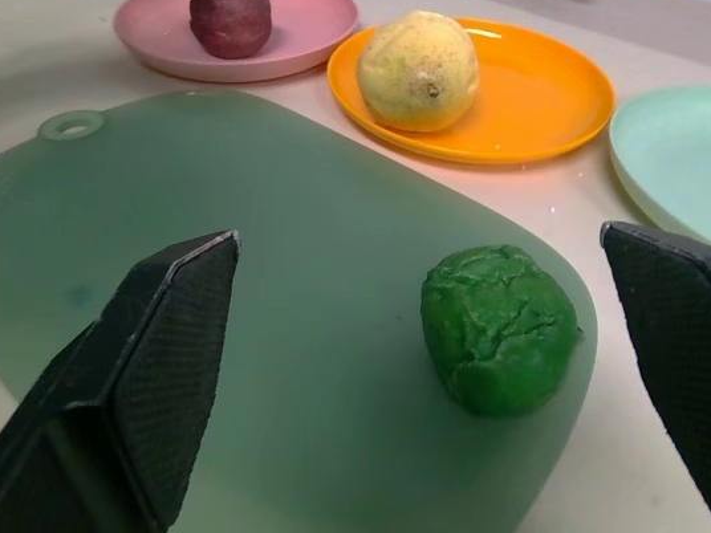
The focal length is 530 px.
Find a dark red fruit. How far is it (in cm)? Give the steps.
Location: (231, 8)
Edges: (191, 19), (271, 19)
Span in the image = 271 - 191 = 80 px
Real span: about 5.9 cm
Distance = focal length * real span / span in the image = 530 * 5.9 / 80 = 39.1 cm
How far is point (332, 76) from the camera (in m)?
0.363
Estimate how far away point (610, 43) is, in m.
0.483
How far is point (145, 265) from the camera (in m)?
0.076
